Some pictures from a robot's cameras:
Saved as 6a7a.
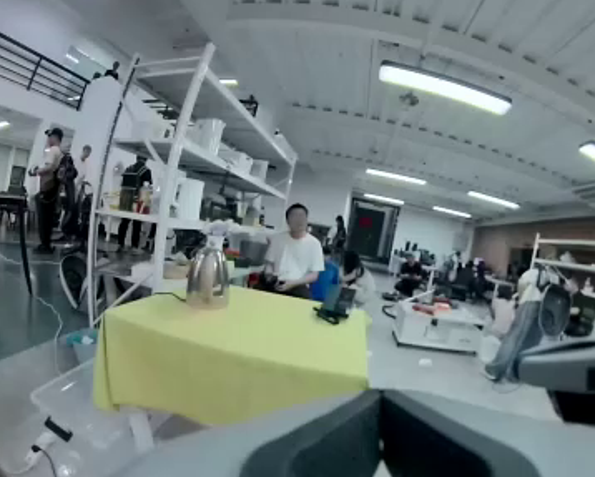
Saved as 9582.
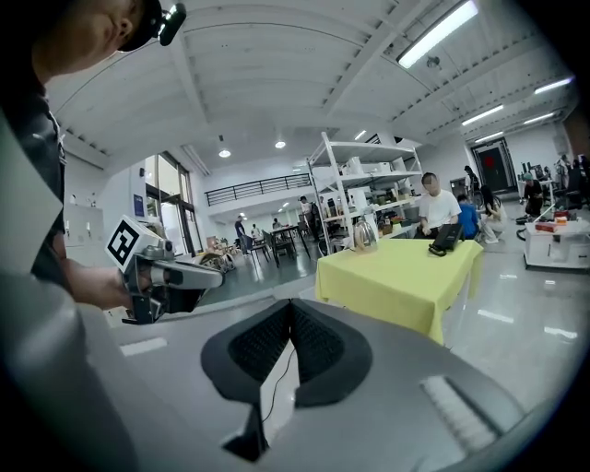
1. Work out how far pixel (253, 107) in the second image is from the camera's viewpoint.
165cm
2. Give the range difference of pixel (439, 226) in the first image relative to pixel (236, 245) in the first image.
221cm
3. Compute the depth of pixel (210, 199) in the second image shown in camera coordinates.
664cm
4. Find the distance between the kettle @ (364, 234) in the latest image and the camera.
85cm
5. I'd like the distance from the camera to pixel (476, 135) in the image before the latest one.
284cm
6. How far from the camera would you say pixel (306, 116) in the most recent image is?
192cm
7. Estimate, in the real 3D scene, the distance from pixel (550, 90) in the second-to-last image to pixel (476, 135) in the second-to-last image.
167cm
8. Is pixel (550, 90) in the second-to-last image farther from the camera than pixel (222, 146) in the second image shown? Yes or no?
No
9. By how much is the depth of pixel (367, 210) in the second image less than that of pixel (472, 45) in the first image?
38cm
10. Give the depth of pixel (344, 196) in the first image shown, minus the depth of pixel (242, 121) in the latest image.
388cm
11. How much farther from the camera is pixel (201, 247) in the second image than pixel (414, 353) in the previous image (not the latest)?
341cm
